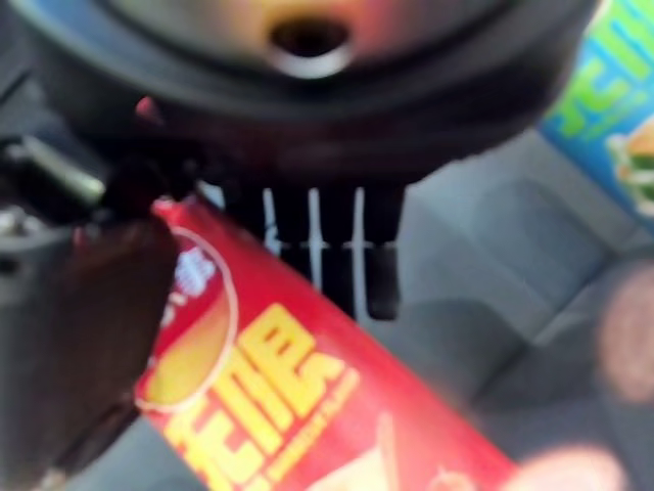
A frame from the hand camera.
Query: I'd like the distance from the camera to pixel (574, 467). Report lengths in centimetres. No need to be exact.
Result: 10 cm.
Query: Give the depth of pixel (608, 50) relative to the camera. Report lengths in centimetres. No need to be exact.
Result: 11 cm.
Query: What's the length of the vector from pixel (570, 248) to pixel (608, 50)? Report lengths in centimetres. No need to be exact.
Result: 16 cm.
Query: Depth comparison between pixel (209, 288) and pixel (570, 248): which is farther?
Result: Pixel (570, 248).
